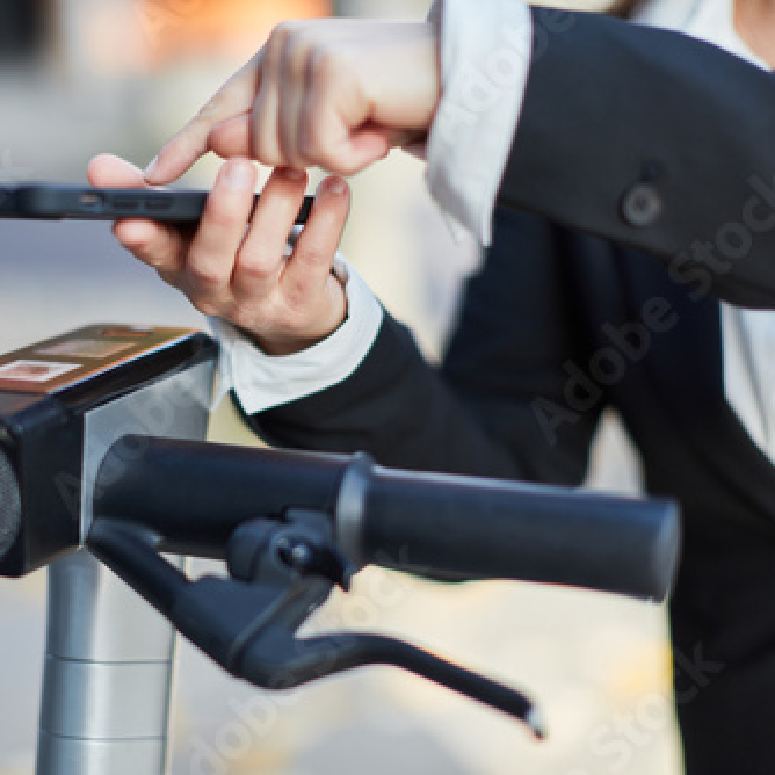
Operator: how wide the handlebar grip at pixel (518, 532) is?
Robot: About 0.032 meters, judging by the image.
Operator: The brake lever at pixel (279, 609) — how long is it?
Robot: That's around 0.169 meters.
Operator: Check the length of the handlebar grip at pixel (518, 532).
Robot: Roughly 0.114 meters.
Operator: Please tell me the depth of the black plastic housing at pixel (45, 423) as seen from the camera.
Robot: It's roughly 0.771 meters from the lens.
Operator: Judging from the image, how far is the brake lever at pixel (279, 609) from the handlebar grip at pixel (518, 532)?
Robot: 0.087 meters or so.
